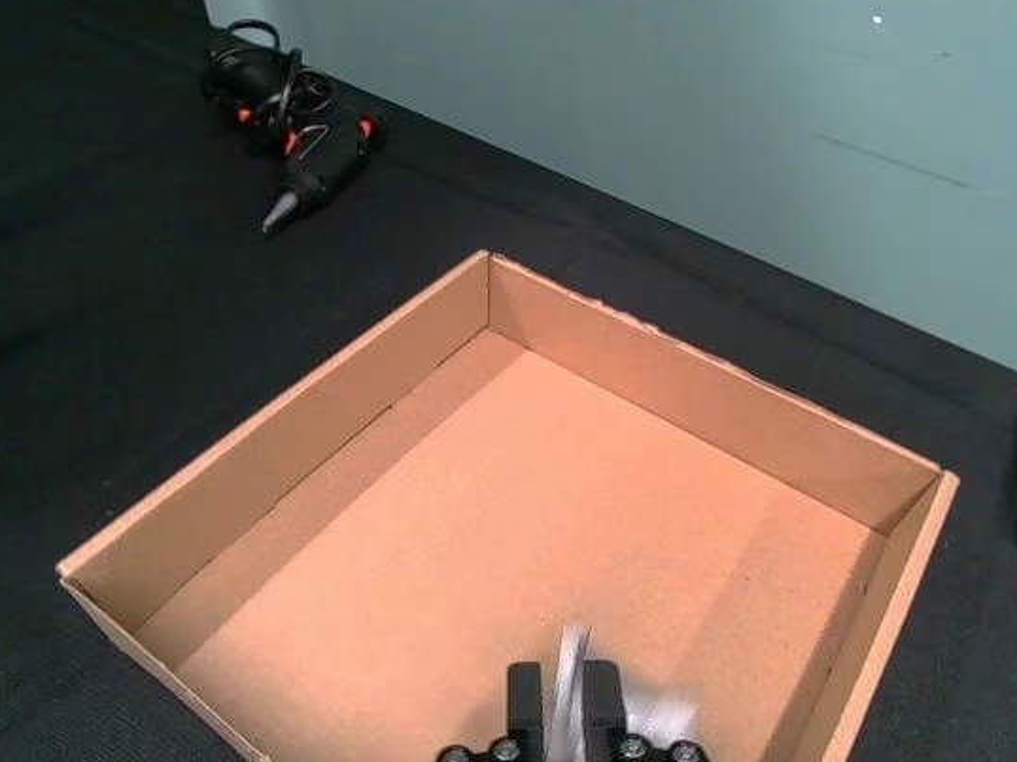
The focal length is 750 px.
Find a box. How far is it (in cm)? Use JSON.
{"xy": [517, 462], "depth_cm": 29.1}
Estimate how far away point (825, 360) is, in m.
0.343
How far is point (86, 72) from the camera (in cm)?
50.3
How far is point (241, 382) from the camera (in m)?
0.315
